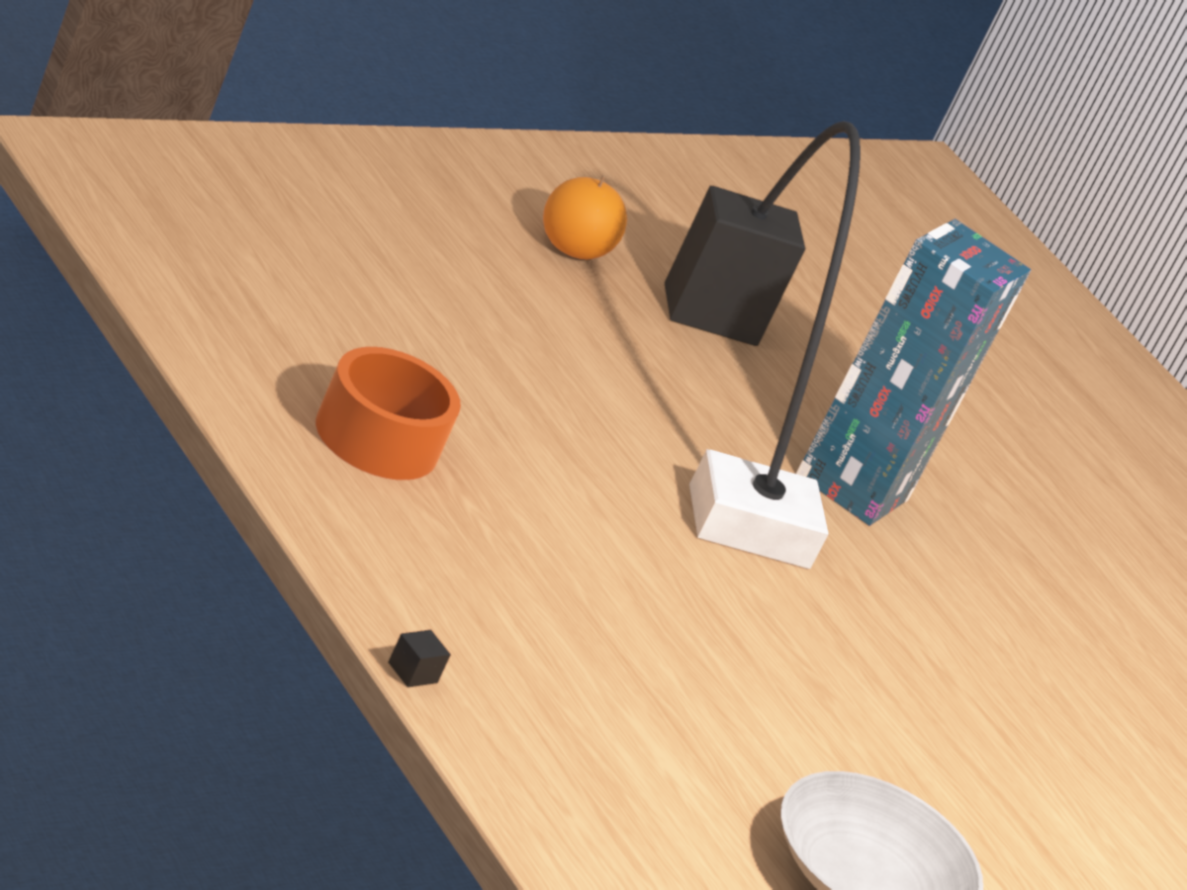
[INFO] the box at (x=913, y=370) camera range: 2.55 m
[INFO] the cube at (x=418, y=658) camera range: 2.22 m
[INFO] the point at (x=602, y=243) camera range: 2.75 m
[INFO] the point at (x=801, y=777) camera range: 2.31 m
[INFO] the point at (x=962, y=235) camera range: 2.55 m
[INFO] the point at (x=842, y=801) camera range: 2.28 m
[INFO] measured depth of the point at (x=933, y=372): 2.54 m
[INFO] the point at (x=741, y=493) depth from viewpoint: 2.51 m
